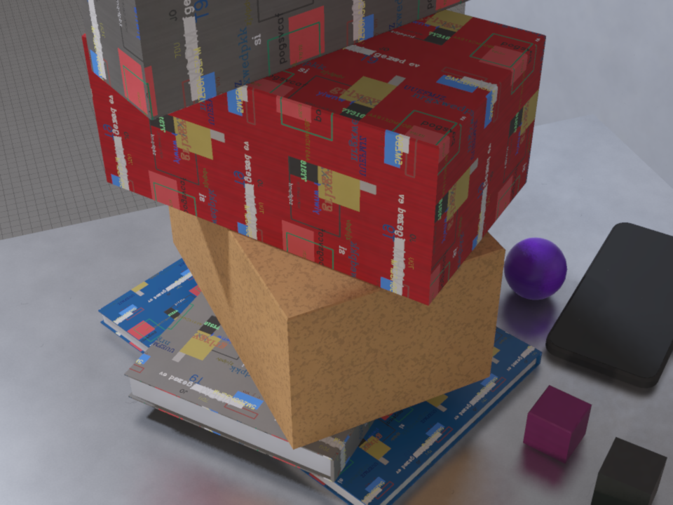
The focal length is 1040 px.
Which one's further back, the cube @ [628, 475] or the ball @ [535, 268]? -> ball
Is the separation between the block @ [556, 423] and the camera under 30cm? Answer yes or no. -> No.
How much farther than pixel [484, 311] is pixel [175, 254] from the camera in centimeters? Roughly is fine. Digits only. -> 17
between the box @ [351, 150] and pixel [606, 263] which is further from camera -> pixel [606, 263]
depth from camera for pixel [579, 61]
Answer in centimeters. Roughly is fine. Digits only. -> 117
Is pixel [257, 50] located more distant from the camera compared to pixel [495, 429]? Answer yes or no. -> No.
